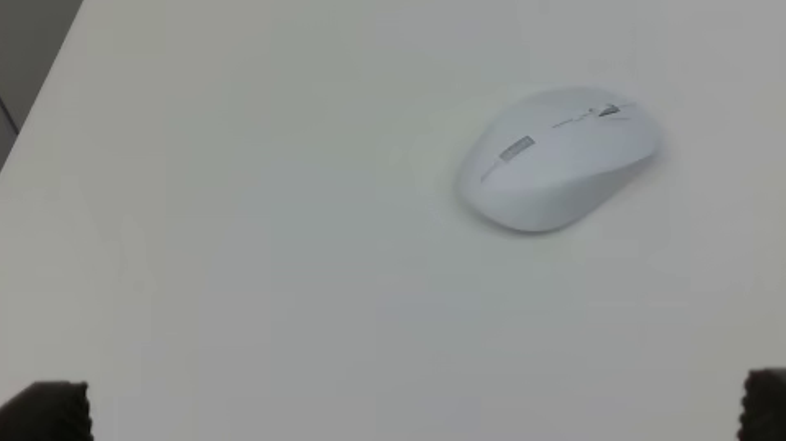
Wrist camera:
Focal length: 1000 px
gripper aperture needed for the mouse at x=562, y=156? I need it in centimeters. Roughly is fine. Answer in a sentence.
I'd put it at 6 cm.
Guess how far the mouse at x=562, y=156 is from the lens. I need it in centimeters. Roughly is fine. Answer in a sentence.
That's 45 cm.
